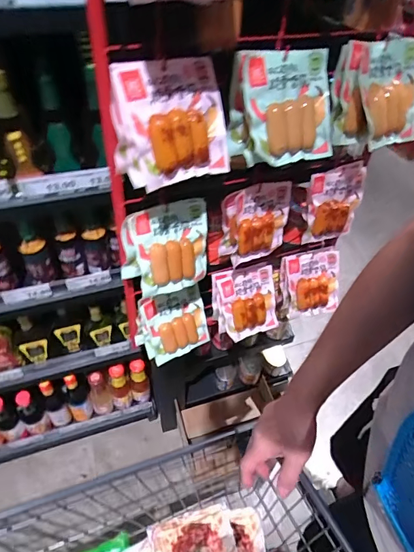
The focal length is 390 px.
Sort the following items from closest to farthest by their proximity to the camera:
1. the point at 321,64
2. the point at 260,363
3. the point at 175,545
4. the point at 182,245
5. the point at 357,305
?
the point at 357,305, the point at 321,64, the point at 182,245, the point at 175,545, the point at 260,363

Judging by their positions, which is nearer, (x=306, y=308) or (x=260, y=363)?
(x=306, y=308)

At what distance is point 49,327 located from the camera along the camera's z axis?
99.6 cm

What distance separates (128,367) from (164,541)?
0.495 metres

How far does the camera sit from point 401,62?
1.922 feet

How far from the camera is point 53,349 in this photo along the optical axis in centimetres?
100.3

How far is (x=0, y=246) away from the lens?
0.740m

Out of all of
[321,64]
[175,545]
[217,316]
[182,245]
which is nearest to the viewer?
[321,64]

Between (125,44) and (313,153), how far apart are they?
0.949 ft

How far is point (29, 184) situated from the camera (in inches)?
25.36

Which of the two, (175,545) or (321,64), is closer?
(321,64)

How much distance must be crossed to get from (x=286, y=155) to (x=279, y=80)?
3.81 inches

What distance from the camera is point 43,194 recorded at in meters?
0.659

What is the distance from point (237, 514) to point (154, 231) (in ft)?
1.892

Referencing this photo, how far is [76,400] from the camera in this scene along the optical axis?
1.144m

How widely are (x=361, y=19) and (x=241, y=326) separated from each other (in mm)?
582

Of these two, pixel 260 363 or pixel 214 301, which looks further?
pixel 260 363

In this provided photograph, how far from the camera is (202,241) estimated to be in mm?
665

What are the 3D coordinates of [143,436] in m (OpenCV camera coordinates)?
(-0.217, 0.553, 1.350)

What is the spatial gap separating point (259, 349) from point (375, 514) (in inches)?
29.08

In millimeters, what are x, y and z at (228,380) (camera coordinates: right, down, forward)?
(71, 336, 1263)

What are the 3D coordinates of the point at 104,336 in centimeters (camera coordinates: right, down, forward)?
(-26.7, 15.8, 102.4)
